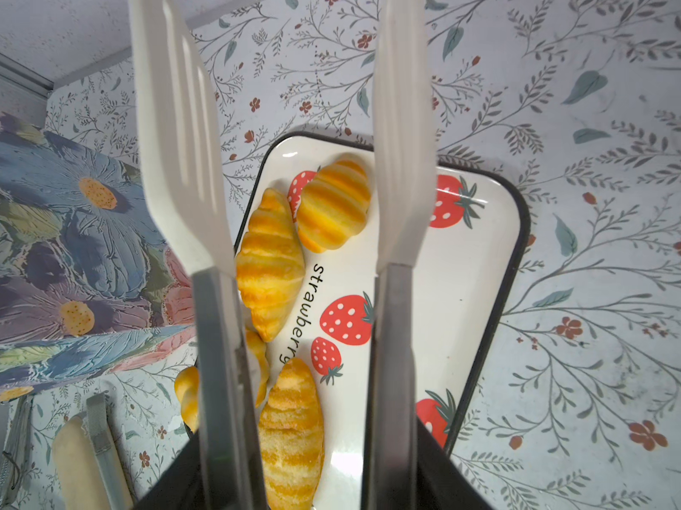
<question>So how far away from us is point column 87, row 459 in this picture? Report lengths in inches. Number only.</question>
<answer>13.2</answer>
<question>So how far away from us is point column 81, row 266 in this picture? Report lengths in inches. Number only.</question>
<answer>8.5</answer>
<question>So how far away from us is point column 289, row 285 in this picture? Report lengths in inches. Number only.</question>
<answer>10.9</answer>
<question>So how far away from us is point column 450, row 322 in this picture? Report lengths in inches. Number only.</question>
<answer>10.3</answer>
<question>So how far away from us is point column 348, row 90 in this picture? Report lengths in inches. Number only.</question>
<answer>12.4</answer>
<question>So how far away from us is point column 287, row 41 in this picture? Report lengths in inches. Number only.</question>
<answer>13.6</answer>
